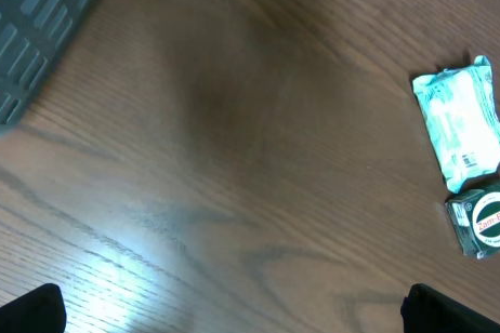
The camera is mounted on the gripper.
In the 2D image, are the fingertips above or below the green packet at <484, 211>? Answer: Below
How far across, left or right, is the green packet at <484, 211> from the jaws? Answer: Right by 256 mm
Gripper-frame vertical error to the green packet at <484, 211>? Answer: Down by 110 mm
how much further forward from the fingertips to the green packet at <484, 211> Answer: Around 233 mm
